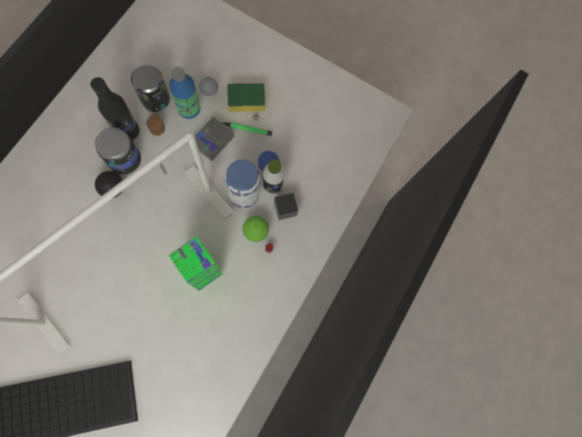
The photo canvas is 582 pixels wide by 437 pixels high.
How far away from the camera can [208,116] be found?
1.21m

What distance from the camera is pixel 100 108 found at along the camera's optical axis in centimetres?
102.9

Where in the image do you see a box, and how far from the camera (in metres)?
[196,264], 0.912 metres

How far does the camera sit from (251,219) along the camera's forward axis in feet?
3.58

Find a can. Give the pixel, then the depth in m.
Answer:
[150, 88], 1.093 m

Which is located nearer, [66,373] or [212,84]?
[66,373]

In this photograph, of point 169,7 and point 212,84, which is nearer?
point 212,84

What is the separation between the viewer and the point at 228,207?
1.14 m

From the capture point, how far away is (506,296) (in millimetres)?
1853

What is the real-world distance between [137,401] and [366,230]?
112.9 centimetres

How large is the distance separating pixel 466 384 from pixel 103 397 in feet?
4.39

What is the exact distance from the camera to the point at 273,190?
1.13m

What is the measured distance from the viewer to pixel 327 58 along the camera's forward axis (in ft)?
6.74

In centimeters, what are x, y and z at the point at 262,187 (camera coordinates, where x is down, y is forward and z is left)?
(-7.8, 116.9, 7.1)

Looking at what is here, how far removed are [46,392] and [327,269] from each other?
108.1cm

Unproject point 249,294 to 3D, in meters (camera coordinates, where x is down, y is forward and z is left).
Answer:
(0.182, 1.103, 0.098)

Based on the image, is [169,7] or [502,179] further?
[502,179]

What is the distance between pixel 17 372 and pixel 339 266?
45.17 inches

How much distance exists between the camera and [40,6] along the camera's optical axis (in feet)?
6.61

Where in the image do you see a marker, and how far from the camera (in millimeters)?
(249, 128), 1191 millimeters

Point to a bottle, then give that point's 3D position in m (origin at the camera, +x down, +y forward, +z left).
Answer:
(114, 108), at (-0.244, 1.025, 0.392)
